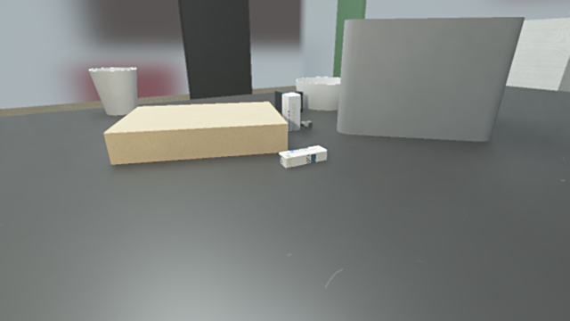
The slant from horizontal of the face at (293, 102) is 90 deg.
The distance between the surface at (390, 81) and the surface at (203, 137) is 26.2 centimeters.
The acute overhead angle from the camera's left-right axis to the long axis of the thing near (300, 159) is 27 deg.
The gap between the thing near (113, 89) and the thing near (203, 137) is 13.6 centimeters.
